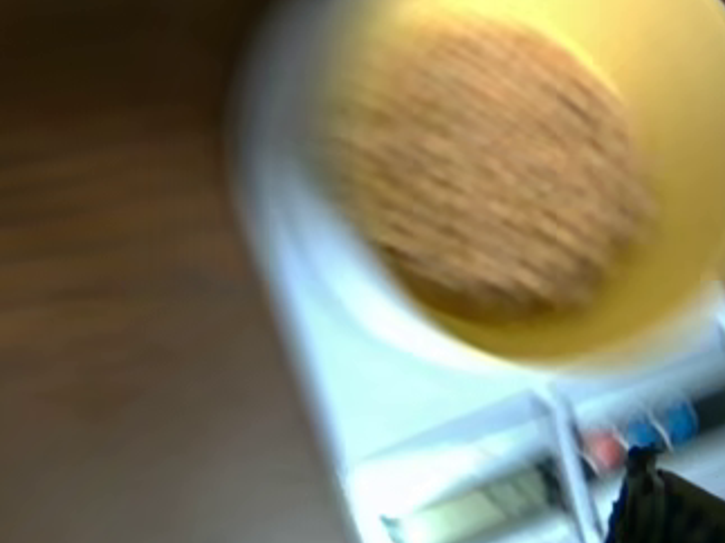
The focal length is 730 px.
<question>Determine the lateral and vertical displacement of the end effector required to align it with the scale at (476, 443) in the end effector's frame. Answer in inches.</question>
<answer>right: 2.7 in / down: 3.6 in</answer>
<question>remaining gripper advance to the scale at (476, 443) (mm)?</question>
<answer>120 mm</answer>
